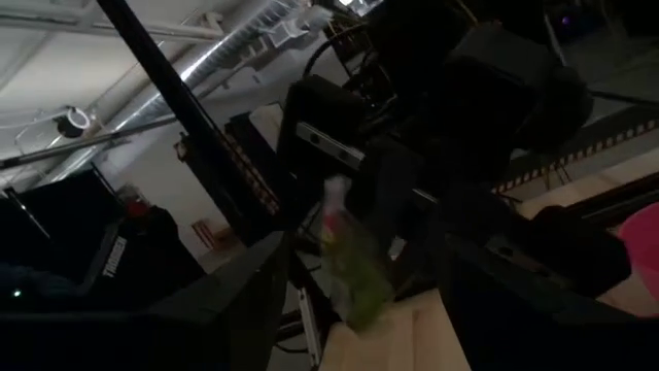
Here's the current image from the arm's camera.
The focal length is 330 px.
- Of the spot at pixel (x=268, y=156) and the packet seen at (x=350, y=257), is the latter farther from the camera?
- no
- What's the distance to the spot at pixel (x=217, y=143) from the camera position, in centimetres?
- 65.0cm
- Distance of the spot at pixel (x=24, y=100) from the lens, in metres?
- 3.490m
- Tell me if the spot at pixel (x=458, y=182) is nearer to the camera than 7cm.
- no
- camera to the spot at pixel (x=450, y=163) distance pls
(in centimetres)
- 17.0cm
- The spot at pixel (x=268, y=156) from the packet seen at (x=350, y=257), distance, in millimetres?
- 4014mm
